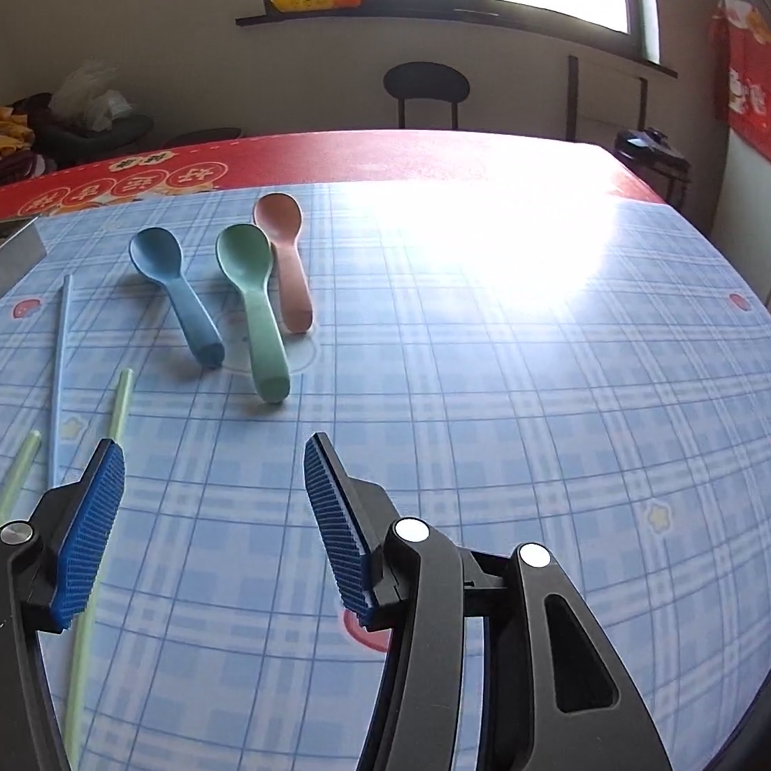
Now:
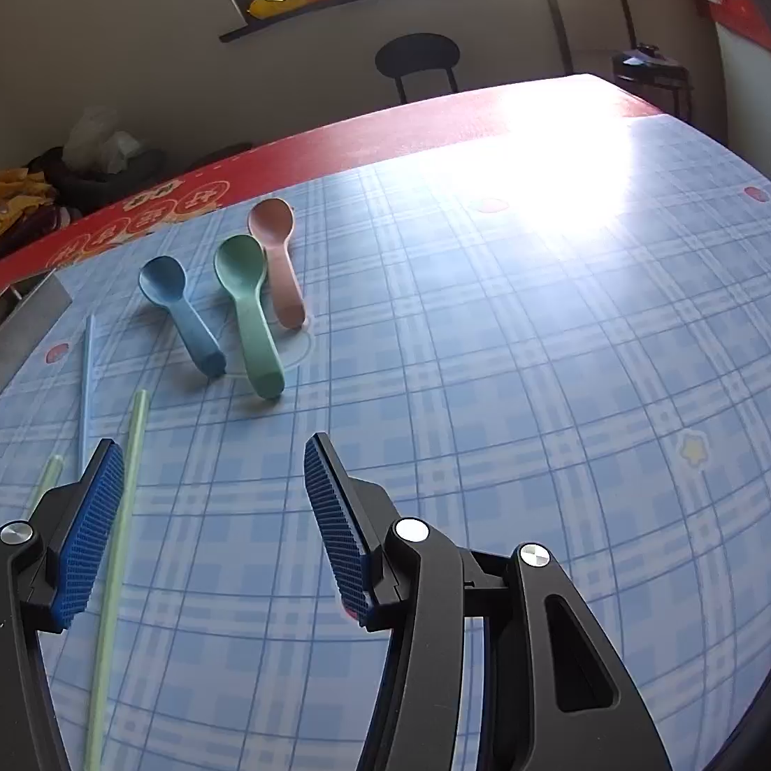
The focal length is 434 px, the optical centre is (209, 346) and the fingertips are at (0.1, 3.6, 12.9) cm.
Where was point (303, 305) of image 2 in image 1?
[312, 311]
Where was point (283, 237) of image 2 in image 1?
[291, 236]
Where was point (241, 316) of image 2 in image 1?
[250, 310]
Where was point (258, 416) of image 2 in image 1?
[257, 420]
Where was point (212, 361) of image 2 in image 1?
[210, 351]
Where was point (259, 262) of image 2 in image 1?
[266, 257]
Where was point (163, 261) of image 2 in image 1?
[158, 233]
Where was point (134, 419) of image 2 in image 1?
[118, 399]
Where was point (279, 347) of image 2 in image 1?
[286, 351]
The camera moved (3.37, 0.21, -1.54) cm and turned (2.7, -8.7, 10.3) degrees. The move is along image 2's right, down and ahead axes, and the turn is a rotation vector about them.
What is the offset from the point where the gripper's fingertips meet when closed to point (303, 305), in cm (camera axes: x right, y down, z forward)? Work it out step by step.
Match in image 1: (312, 311)
Lens distortion: small
Corrected for the turn = (312, 311) rotated by (-2.7, 8.7, -10.3) degrees = (377, 306)
Disparity in x = 377 - 303 = 74 px
Pixels from centre = 377 - 209 = 168 px
Depth = (focal length * move right - pixels from centre * move ahead) / disparity = (434 * 3.37 - 168 * (-1.54)) / 74 = (1462.58 - (-258.72)) / 74 = 1721.3 / 74 = 23.3 cm
Right of the camera = (x - centre x) * depth / focal length = (303 - 209) * 23.3 / 434 = 5.0 cm
Down from the camera = (y - centre y) * depth / focal length = (305 - 346) * 23.3 / 434 = -2.2 cm
From the fingertips = (right, down, depth) - fingertips = (5.0, -2.2, 23.3) - (0.1, 3.6, 12.9) = (4.9, -5.8, 10.4) cm
Would closing now pinch that exact spot? no
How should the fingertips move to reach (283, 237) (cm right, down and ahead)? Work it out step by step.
Match in image 1: (291, 236)
Lens distortion: small
Corrected for the turn = (291, 236) rotated by (-2.7, 8.7, -10.3) degrees = (340, 235)
Disparity in x = 340 - 283 = 57 px
Pixels from centre = 340 - 209 = 131 px
Depth = (focal length * move right - pixels from centre * move ahead) / disparity = (434 * 3.37 - 131 * (-1.54)) / 57 = (1462.58 - (-201.74)) / 57 = 1664.32 / 57 = 29.2 cm
Right of the camera ~ 5.1 cm
Down from the camera ~ -7.6 cm
From the fingertips = (right, down, depth) - fingertips = (5.1, -7.6, 29.2) - (0.1, 3.6, 12.9) = (5.0, -11.2, 16.3) cm
Would closing now pinch that exact spot? no
